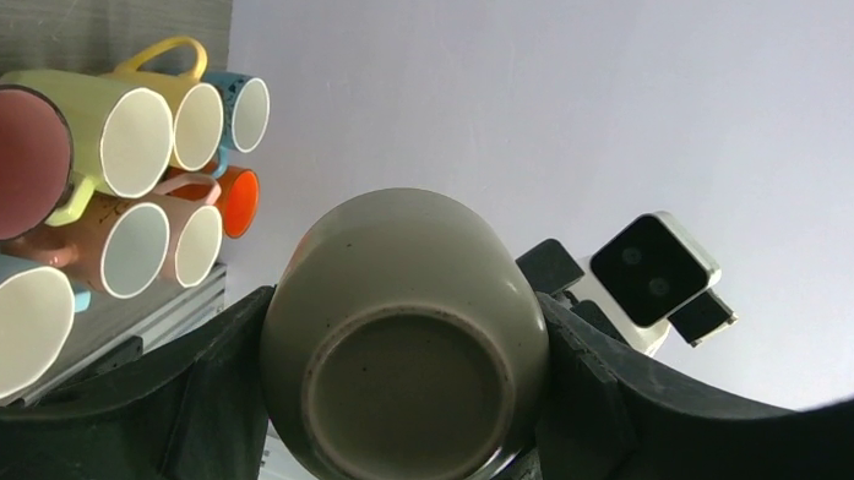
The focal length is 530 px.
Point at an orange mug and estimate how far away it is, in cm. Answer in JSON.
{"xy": [240, 183], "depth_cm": 63.1}
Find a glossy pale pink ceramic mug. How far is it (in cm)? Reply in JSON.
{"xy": [196, 224], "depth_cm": 51.9}
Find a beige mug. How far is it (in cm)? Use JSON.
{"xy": [406, 341], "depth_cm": 9.5}
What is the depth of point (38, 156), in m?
0.314
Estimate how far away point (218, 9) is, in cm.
65.0
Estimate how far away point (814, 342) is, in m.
0.703
